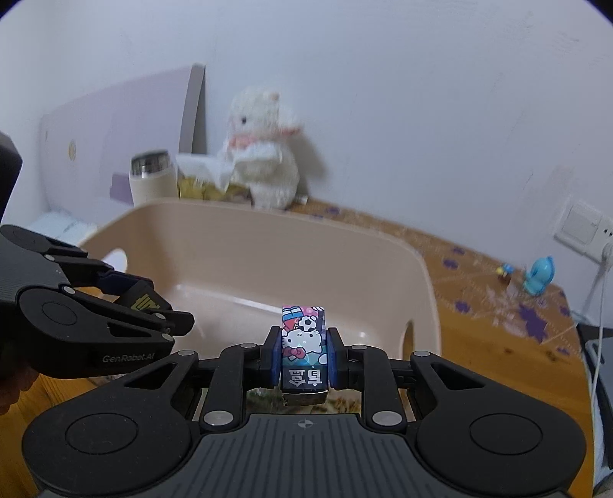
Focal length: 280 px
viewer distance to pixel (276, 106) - 43.1 centimeters
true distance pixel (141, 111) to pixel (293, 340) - 77.5 centimeters
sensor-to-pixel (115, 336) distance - 11.0 centimeters
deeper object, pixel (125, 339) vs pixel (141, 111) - pixel (141, 111)
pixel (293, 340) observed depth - 12.2 centimeters
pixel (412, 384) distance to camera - 8.3 centimeters
